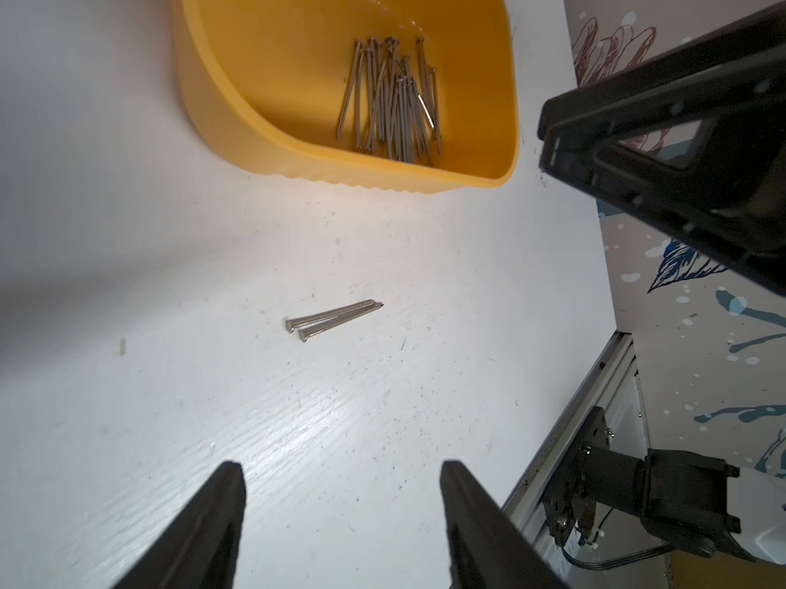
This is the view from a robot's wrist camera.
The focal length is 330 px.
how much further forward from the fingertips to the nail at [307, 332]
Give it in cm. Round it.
12 cm more.
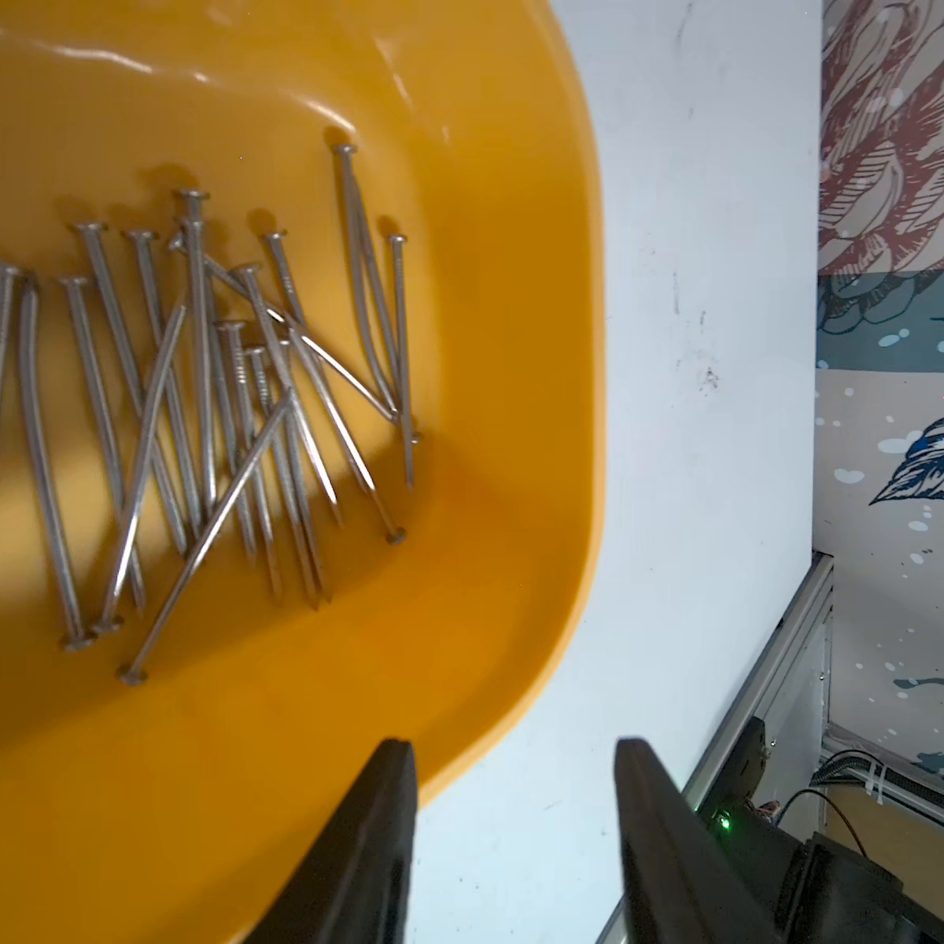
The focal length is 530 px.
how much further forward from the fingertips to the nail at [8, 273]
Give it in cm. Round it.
4 cm more.
